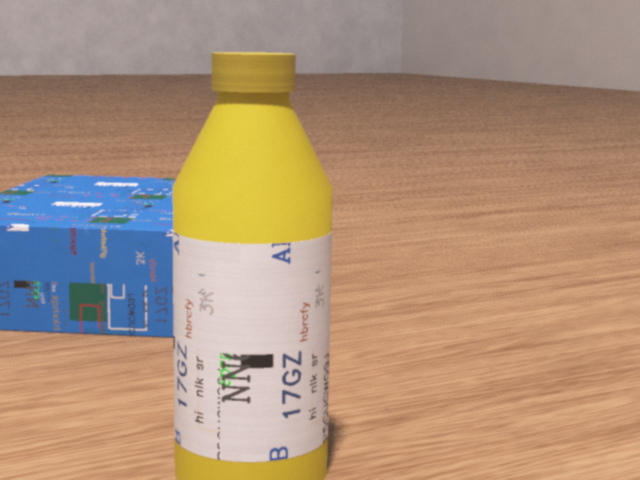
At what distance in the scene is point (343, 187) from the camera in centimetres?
117.7

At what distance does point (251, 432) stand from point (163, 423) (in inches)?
3.61

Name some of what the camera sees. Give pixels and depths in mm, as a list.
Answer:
- box [87, 256]: 595 mm

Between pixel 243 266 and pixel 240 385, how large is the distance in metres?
0.043

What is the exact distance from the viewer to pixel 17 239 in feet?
1.957

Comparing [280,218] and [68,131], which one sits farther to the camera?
[68,131]

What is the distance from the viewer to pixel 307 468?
0.403 metres

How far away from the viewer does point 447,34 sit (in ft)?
13.170

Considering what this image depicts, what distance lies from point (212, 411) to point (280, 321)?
41 millimetres

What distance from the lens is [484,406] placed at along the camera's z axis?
49.9 centimetres

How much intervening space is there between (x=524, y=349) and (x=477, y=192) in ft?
1.907

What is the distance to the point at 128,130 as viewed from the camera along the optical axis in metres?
1.766

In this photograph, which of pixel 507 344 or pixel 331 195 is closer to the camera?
pixel 331 195

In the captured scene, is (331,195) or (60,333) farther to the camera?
(60,333)

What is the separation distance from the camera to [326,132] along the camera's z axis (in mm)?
1792

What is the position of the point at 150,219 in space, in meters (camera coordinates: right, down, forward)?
(-0.095, -0.011, 0.618)

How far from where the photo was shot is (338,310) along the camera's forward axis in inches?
26.15

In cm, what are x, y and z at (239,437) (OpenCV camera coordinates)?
(-2.8, 7.0, 39.0)
